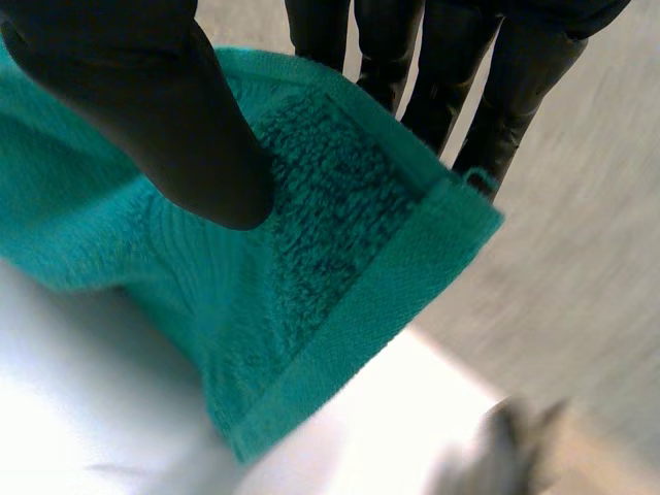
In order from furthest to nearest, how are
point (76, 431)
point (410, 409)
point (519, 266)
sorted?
point (519, 266)
point (410, 409)
point (76, 431)

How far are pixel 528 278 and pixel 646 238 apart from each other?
0.158m

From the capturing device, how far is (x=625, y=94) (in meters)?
0.541

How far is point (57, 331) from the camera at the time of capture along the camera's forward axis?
324 mm

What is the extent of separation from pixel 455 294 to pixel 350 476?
1.225 ft

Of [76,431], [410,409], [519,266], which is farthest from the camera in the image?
[519,266]

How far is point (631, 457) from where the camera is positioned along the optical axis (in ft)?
1.969

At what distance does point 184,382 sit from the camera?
354 millimetres

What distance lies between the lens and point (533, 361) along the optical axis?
632 mm

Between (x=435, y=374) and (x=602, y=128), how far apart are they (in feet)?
1.412

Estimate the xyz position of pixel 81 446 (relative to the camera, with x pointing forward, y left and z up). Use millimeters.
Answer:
(267, 162, -134)

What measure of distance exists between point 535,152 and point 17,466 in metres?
0.659

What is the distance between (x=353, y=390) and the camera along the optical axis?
1.586ft

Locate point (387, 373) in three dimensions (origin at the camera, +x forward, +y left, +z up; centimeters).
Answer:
(56.0, -8.4, -17.9)

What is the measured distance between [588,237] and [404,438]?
388mm

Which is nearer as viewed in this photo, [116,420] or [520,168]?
[116,420]

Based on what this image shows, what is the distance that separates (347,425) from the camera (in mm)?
426

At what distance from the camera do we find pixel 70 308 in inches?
13.74

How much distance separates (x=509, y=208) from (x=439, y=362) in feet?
0.913

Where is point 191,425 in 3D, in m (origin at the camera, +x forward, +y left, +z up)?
(0.324, 0.108, -0.145)

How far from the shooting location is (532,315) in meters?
0.623

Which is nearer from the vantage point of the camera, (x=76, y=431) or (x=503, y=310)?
(x=76, y=431)
